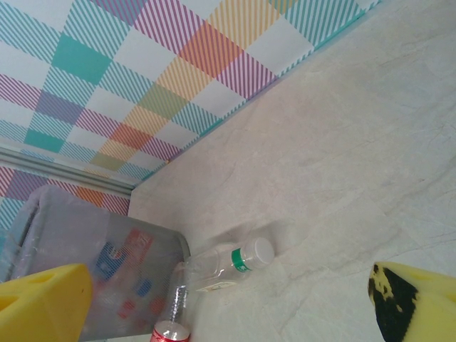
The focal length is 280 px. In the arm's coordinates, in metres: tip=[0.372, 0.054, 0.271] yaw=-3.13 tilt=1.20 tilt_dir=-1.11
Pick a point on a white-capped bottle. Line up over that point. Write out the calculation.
White-capped bottle: pixel (217, 268)
Where the gripper would land: (454, 314)
Offset right in the image ≈ -0.261 m
Offset up in the image ≈ 0.074 m
Image right, in the arm's axes = (cos(yaw), sin(yaw)) = (cos(-3.13), sin(-3.13)) = (-1.000, -0.012)
Image up, in the arm's axes = (-sin(yaw), cos(yaw)) = (0.012, -1.000)
Move = offset right × image right + offset up × image up = -0.261 × (-1.000, -0.012) + 0.074 × (0.012, -1.000) = (0.262, -0.071) m
New position = tip + move = (0.372, 0.054) + (0.262, -0.071) = (0.634, -0.017) m
Distance to move = √(0.262² + (-0.071)²) = 0.271 m
Lined up before moving (within 0.02 m)? 0.271 ≥ 0.02, so no
